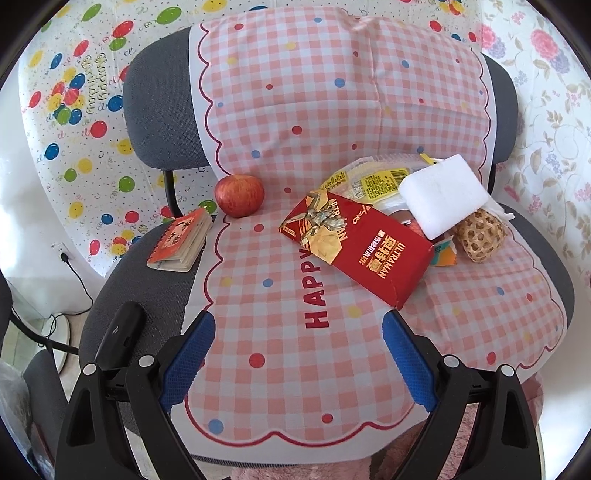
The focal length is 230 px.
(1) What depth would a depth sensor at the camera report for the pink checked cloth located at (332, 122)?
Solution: 29.7 centimetres.
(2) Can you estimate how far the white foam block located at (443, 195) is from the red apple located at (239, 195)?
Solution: 27.7 centimetres.
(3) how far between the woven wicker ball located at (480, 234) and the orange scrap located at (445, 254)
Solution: 5.9 centimetres.
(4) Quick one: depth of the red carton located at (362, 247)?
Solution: 23.2 centimetres.
